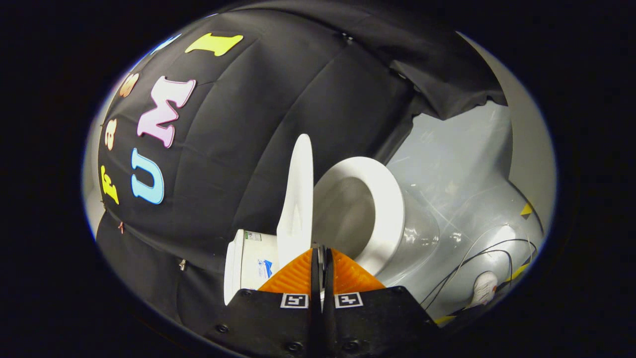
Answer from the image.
[request] Depth of the point at (275, 167) from the viewer? Report lengths in millimeters.
[reply] 701 mm
[request] Which has the lower depth value, the tank at pixel (248, 261) or the black cloth wall at pixel (258, 124)?
[reply] the tank
[request] Distance of the point at (235, 147) from the lens? Report lengths in millimeters.
[reply] 602 mm
[request] Where along the depth axis is the point at (216, 170), counting from the camera? Report lengths in millimeters.
[reply] 620 mm
[request] How far would I have to move to get from the tank at pixel (248, 261) to the black cloth wall at pixel (258, 124) in a straight line? Report lengths in millimeters.
[reply] 587 mm
[request] Give me the depth of the point at (250, 256). Report lengths in millimeters.
[reply] 458 mm
[request] Camera-to-point at (202, 130) range? Report lengths in millimeters.
[reply] 513 mm
